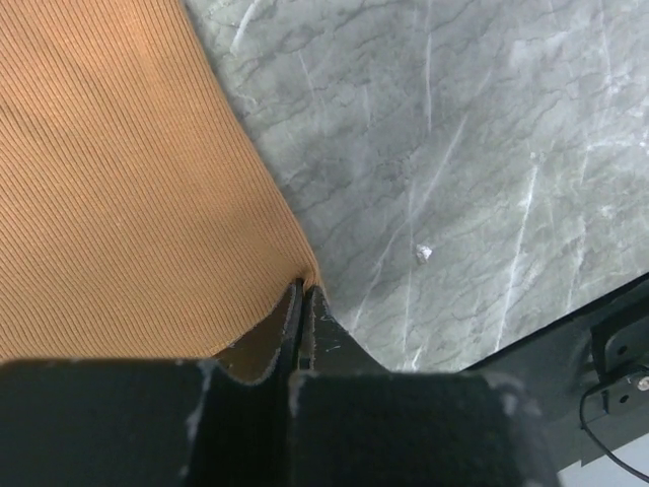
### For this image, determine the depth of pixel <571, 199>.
17.0 cm.

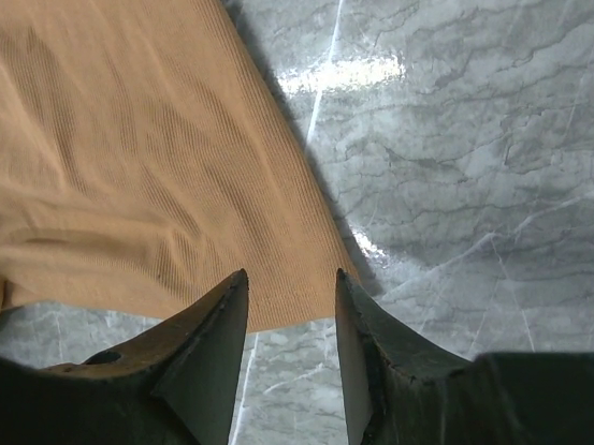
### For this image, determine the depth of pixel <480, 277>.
16.8 cm.

